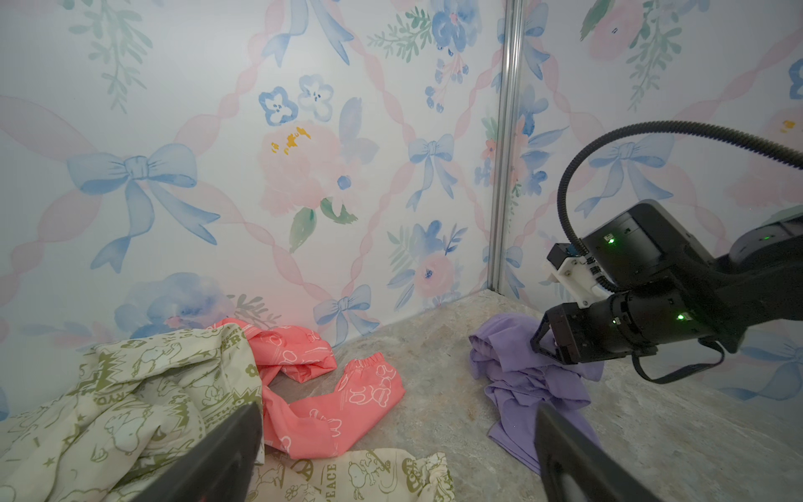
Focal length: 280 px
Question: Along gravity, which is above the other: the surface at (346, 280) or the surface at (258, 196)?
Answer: the surface at (258, 196)

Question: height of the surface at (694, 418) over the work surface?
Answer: 0 mm

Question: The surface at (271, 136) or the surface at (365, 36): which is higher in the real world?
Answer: the surface at (365, 36)

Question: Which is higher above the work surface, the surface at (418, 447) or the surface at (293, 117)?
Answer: the surface at (293, 117)

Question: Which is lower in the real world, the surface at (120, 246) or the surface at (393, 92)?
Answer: the surface at (120, 246)

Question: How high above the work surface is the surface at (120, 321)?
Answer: 159 mm

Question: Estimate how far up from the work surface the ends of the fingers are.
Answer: 292 mm

